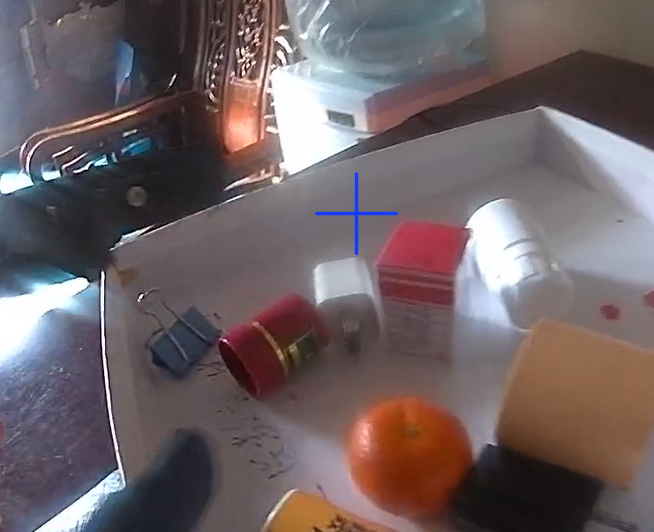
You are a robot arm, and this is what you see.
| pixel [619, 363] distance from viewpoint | 145 mm |
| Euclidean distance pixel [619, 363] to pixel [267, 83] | 1100 mm |
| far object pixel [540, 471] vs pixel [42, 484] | pixel [42, 484] |
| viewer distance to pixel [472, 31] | 683 mm |
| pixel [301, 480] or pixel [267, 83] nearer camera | pixel [301, 480] |
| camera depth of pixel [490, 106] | 468 mm |
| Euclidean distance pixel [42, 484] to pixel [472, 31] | 712 mm |
